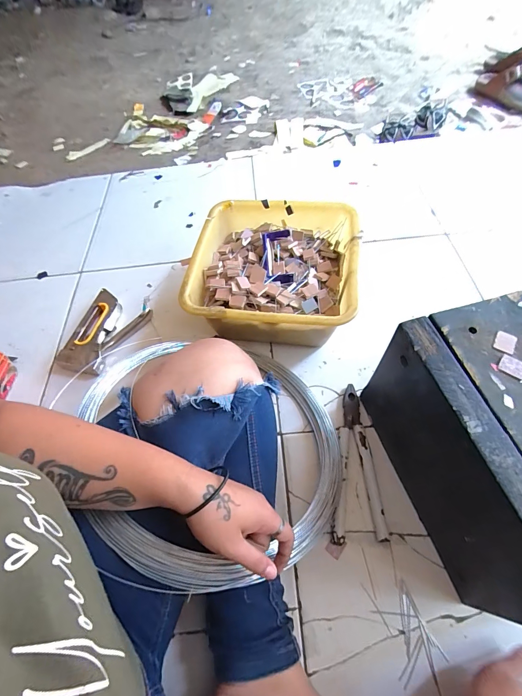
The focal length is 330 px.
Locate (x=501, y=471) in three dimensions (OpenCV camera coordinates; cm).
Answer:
(20.2, 10.4, 27.8)

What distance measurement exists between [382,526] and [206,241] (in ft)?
1.694

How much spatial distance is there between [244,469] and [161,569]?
4.76 inches

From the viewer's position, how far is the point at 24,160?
134.3cm

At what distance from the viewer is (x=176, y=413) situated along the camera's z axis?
360 mm

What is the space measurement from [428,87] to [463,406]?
155.4 cm

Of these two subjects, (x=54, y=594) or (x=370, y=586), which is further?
(x=370, y=586)

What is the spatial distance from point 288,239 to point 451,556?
1.723 feet

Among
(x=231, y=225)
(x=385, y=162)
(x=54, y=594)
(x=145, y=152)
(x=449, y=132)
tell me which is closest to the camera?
(x=54, y=594)

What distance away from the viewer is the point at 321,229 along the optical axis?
0.626 meters

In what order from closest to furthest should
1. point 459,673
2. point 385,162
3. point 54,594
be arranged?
point 54,594 < point 459,673 < point 385,162

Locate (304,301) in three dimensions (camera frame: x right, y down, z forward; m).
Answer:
(0.070, -0.074, 0.524)

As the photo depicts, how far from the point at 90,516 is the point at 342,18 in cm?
261.4

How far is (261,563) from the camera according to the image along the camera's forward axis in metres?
0.299

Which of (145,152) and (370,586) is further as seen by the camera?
(145,152)

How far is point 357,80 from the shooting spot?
4.574 feet

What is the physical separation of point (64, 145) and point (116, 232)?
90.2 cm

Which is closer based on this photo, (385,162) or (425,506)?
(425,506)

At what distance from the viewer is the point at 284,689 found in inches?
12.81

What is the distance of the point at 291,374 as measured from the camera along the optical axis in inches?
21.93

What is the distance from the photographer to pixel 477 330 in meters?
0.348

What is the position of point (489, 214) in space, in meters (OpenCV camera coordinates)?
(0.536, -0.313, 0.776)

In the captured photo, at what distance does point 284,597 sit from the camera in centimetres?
38.7
